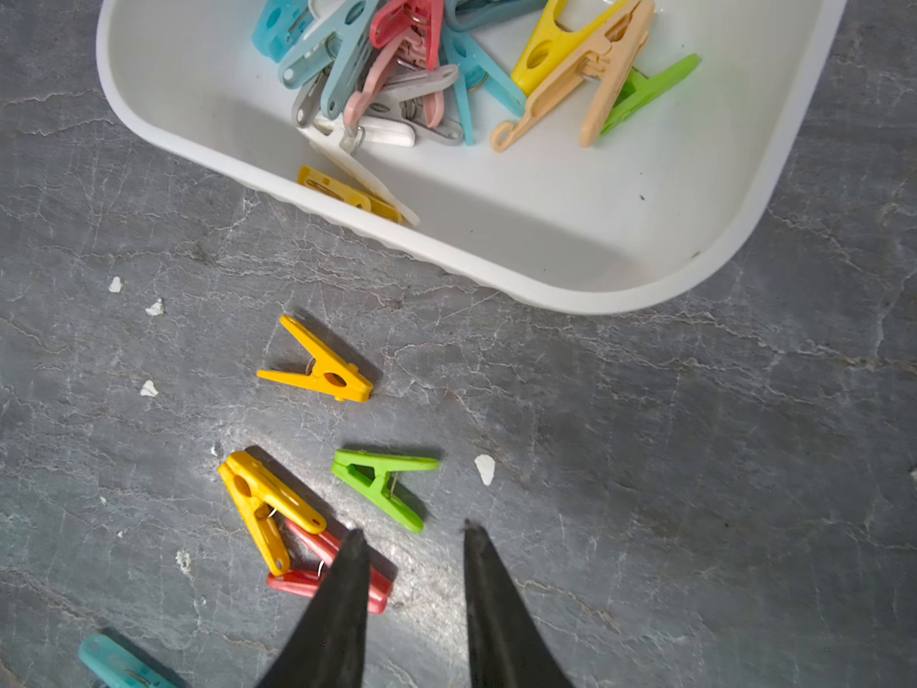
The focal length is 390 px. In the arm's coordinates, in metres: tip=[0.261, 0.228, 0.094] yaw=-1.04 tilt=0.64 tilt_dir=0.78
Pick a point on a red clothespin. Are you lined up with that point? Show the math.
Red clothespin: pixel (292, 583)
Spot straight below the gripper: (443, 482)
Error right in the picture ≈ -0.067 m
Error up in the picture ≈ -0.042 m
Picture right, in the arm's axes = (cos(yaw), sin(yaw)) = (cos(-1.04), sin(-1.04)) = (0.506, -0.862)
Picture up, in the arm's axes = (-sin(yaw), cos(yaw)) = (0.862, 0.506)
Move = error right · picture right + error up · picture up = -0.067 · (0.506, -0.862) + (-0.042) · (0.862, 0.506) = (-0.070, 0.037) m
Goal = tip + move = (0.261, 0.228) + (-0.070, 0.037) = (0.191, 0.265) m
Length of the move = √((-0.070)² + 0.037²) = 0.079 m
Lined up (within 0.02 m)? 0.079 ≥ 0.02, so no
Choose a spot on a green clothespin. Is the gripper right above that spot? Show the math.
Green clothespin: pixel (381, 485)
Spot straight below the gripper: (443, 482)
Error right in the picture ≈ -0.027 m
Error up in the picture ≈ 0.000 m
Picture right, in the arm's axes = (cos(yaw), sin(yaw)) = (cos(-1.04), sin(-1.04)) = (0.506, -0.862)
Picture up, in the arm's axes = (-sin(yaw), cos(yaw)) = (0.862, 0.506)
Move = error right · picture right + error up · picture up = -0.027 · (0.506, -0.862) + 0.000 · (0.862, 0.506) = (-0.014, 0.023) m
Goal = tip + move = (0.261, 0.228) + (-0.014, 0.023) = (0.247, 0.251) m
Length of the move = √((-0.014)² + 0.023²) = 0.027 m
Lined up (within 0.02 m)? 0.027 ≥ 0.02, so no
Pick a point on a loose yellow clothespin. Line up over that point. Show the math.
Loose yellow clothespin: pixel (261, 505)
Spot straight below the gripper: (443, 482)
Error right in the picture ≈ -0.084 m
Error up in the picture ≈ -0.011 m
Picture right, in the arm's axes = (cos(yaw), sin(yaw)) = (cos(-1.04), sin(-1.04)) = (0.506, -0.862)
Picture up, in the arm's axes = (-sin(yaw), cos(yaw)) = (0.862, 0.506)
Move = error right · picture right + error up · picture up = -0.084 · (0.506, -0.862) + (-0.011) · (0.862, 0.506) = (-0.052, 0.067) m
Goal = tip + move = (0.261, 0.228) + (-0.052, 0.067) = (0.209, 0.295) m
Length of the move = √((-0.052)² + 0.067²) = 0.085 m
Lined up to begin with (within 0.02 m)? 0.085 ≥ 0.02, so no
